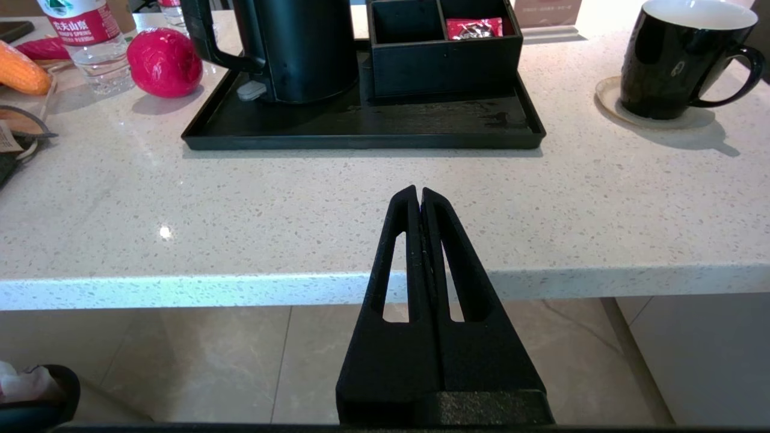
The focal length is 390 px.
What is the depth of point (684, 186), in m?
0.331
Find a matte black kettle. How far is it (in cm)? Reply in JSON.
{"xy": [298, 59], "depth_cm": 40.8}
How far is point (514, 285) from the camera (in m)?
0.284
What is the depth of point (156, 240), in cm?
30.8
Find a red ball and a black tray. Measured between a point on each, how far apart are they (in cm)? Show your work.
Red ball: at (164, 61), depth ≈ 42.8 cm
Black tray: at (493, 121), depth ≈ 41.0 cm
Offset in the image plane ≈ 36.6 cm
Depth offset = 42.8 - 41.0 = 1.8 cm
Distance = √(offset in the image plane² + depth offset²) = √(36.6² + 1.8²) = 36.6 cm
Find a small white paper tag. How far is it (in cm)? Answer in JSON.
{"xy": [9, 146], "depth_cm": 37.6}
